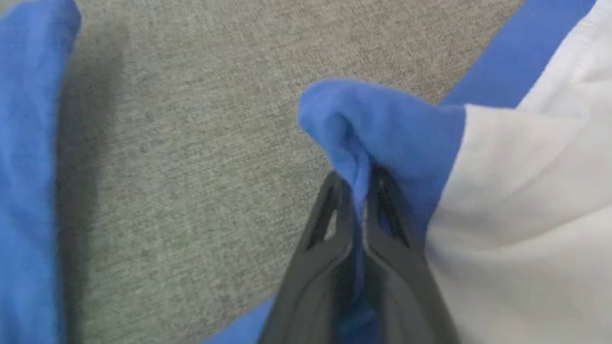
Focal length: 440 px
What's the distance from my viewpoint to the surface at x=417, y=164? 3.9 inches.
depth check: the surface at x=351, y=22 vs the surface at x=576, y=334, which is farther The surface at x=351, y=22.
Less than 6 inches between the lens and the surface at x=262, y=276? Yes.
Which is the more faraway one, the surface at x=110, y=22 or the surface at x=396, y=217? The surface at x=110, y=22.
